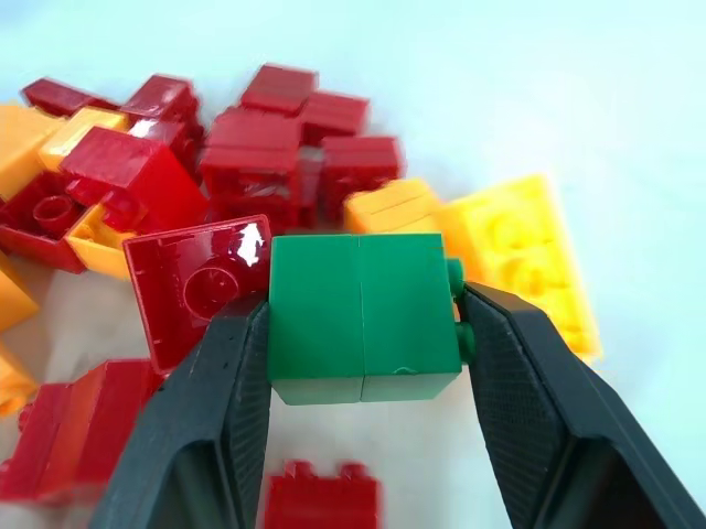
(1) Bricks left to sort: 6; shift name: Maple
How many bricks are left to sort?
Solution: 6 bricks
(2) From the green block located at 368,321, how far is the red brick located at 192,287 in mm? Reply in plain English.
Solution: Roughly 44 mm in a straight line.
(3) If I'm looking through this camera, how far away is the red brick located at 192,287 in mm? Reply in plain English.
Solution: 103 mm.
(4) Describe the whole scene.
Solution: A dark gripper holds a green piece made of two joined toy bricks between its fingers. Red and yellow-orange toy bricks are scattered behind and around it. They all lie on a pale, plain surface.
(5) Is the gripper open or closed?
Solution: Closed on an object
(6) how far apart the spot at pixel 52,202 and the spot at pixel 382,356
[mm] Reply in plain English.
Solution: Somewhere around 140 mm.
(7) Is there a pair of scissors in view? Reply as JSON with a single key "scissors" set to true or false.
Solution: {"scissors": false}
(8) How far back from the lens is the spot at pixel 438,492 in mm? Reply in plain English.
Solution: Around 125 mm.
